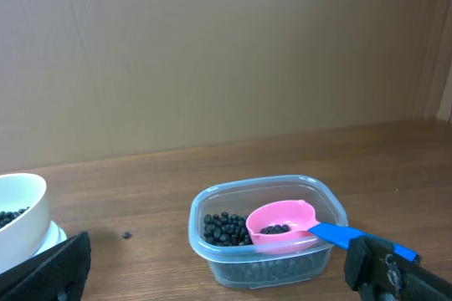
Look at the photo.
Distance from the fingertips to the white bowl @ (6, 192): sixteen inches.
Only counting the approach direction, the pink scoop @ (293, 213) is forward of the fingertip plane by seven inches.
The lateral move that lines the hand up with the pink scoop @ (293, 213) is three inches to the right.
